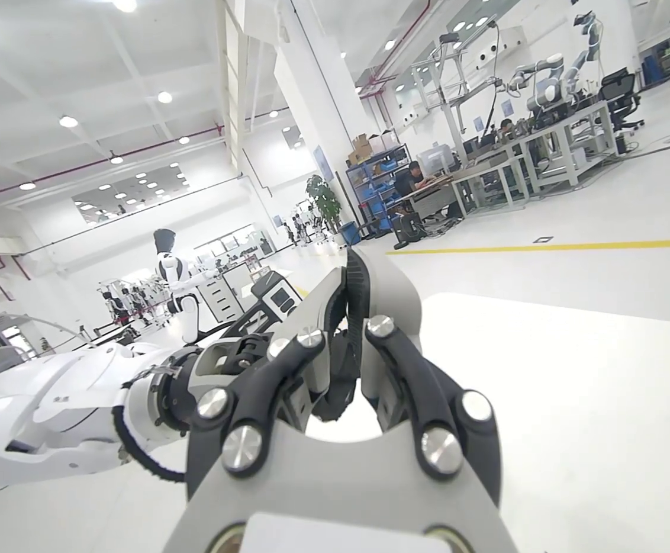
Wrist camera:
1. From where this photo was taken, how far away is the point at (152, 92)?
(A) 5.3 m (B) 9.1 m
(A)
2. I need the depth offset of the point at (171, 104) relative to the point at (633, 174), please.
(A) 11.0 m (B) 5.9 m (C) 3.2 m (D) 20.3 m
(C)
3. At what distance from the camera does the point at (173, 187) appear?
(A) 7.0 m (B) 11.2 m (C) 2.7 m (D) 4.3 m
(A)
4. What's the camera depth reading for the point at (118, 32)?
(A) 2.0 m (B) 8.1 m (C) 4.0 m
(C)
5. The point at (593, 490) further away than the point at (262, 412)?
(A) No (B) Yes
(B)
6. How far would I have to move to get from the point at (633, 174) to the point at (173, 187) in a straight line?
(A) 16.4 m (B) 30.9 m (C) 8.7 m
(C)
